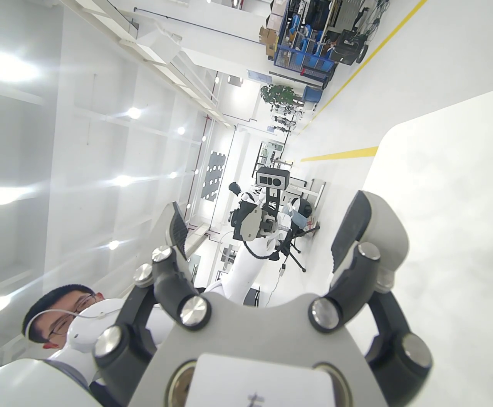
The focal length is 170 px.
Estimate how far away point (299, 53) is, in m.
4.213
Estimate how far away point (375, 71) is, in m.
2.263
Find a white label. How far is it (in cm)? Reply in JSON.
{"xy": [223, 380], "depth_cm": 4.5}
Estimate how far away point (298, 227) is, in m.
2.645
